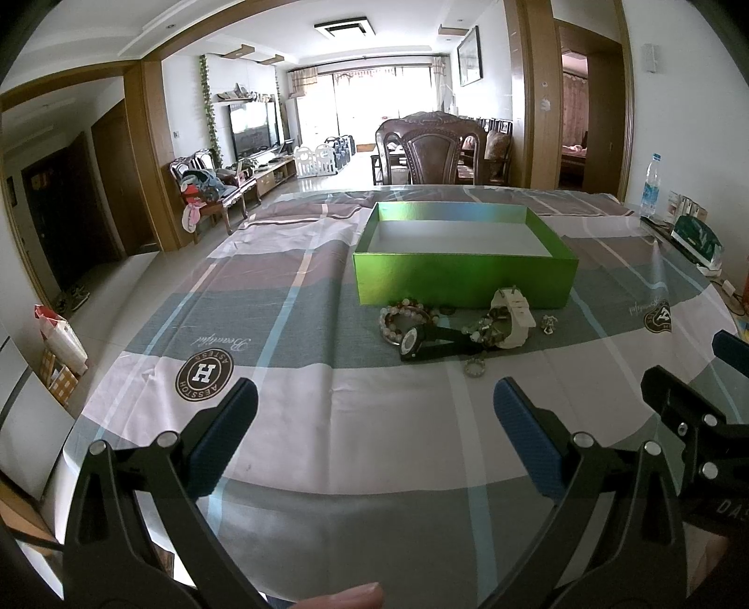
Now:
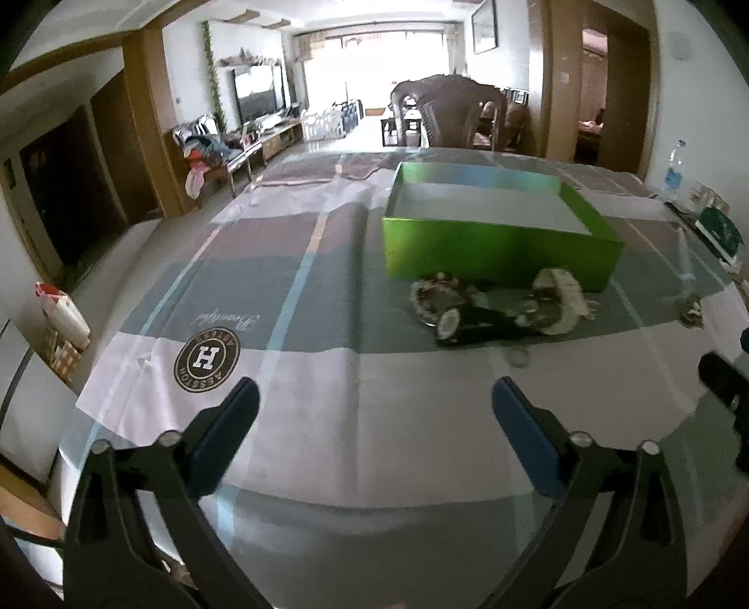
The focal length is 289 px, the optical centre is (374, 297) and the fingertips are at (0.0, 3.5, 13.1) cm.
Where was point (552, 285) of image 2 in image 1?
[504, 304]
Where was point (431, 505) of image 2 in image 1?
[394, 493]
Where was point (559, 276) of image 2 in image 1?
[509, 294]
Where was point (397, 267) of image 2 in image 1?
[369, 295]
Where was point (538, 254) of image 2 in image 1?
[500, 277]
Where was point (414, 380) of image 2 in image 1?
[381, 389]
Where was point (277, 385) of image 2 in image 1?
[265, 395]
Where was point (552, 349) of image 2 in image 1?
[508, 361]
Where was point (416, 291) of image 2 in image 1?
[384, 315]
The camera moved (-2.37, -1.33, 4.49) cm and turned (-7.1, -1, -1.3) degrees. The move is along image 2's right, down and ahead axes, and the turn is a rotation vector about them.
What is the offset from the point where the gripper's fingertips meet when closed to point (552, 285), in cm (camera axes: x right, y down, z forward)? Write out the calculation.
Match in image 1: (504, 304)
Lens distortion: too large to triangulate
Depth ≈ 22.8 cm
Right of the camera ≈ 16.3 cm
Down from the camera ≈ -1.1 cm
Offset = (right, down, depth) − fingertips = (16.3, -1.1, 22.8) − (0.0, 3.5, 13.1) = (16.3, -4.6, 9.7) cm
Between the fingers? no
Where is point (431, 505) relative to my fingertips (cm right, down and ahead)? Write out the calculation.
Match in image 1: (394, 493)
Lens distortion: too large to triangulate
Depth ≈ 15.1 cm
Right of the camera ≈ 3.7 cm
Down from the camera ≈ 13.7 cm
Offset = (right, down, depth) − fingertips = (3.7, 13.7, 15.1) − (0.0, 3.5, 13.1) = (3.7, 10.2, 2.0) cm
Between the fingers? no
